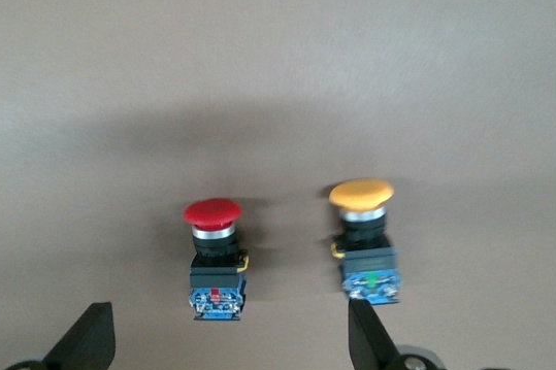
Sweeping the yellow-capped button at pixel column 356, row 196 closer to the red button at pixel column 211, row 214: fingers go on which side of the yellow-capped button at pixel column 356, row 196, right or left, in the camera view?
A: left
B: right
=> B
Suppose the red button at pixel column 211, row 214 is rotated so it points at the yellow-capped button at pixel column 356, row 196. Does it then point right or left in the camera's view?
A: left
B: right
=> B
